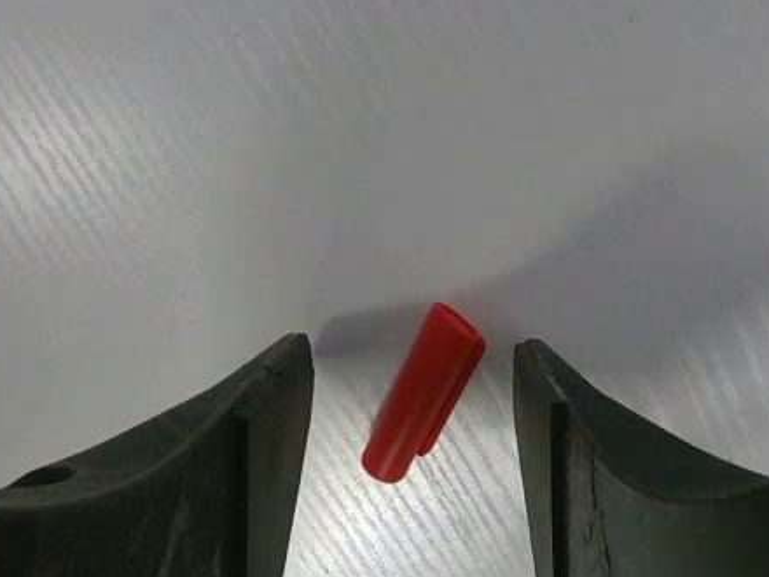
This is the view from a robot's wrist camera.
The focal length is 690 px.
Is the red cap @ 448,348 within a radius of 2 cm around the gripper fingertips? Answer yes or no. yes
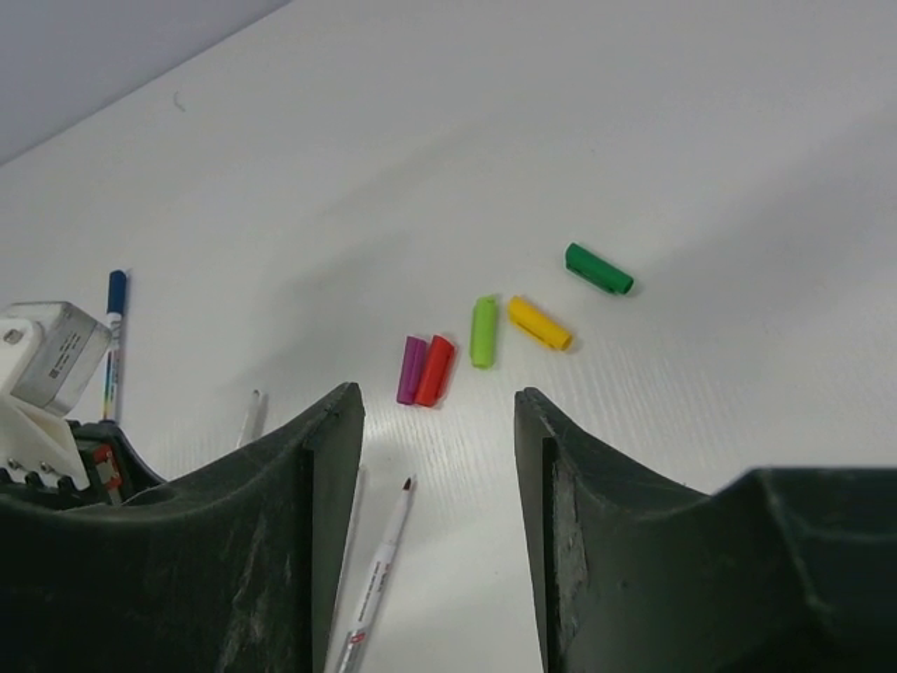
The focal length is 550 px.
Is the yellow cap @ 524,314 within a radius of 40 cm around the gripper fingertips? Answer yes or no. yes
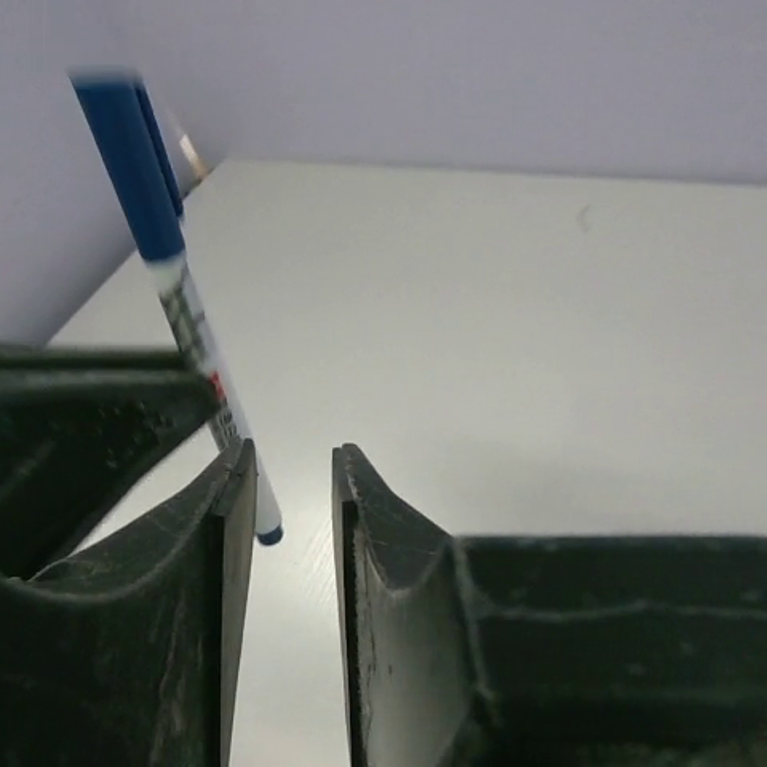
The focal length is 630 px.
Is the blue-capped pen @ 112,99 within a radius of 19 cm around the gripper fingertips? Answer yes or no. yes
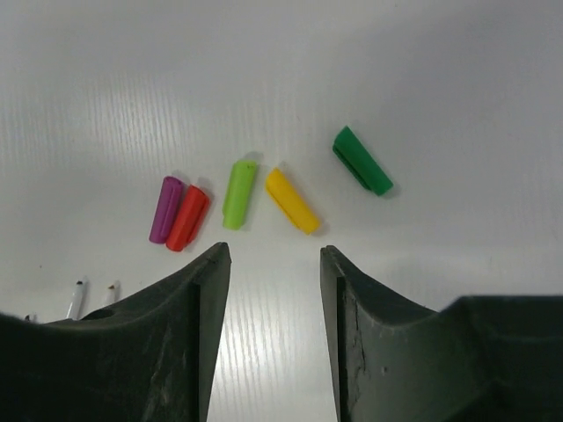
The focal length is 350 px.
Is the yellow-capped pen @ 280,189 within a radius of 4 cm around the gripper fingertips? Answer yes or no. no
